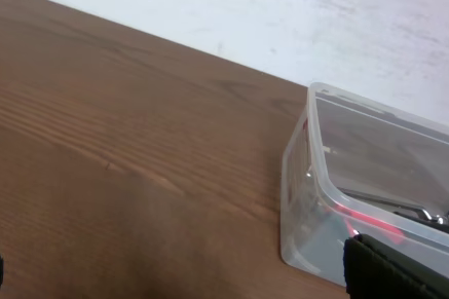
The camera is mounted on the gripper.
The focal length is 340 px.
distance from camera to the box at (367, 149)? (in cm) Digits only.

38

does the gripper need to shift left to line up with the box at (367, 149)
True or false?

False

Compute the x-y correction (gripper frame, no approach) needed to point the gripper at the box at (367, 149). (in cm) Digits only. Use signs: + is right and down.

(21, 11)

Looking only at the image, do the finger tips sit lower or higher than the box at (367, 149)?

Lower

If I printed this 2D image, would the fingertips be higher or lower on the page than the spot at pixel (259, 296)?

Higher

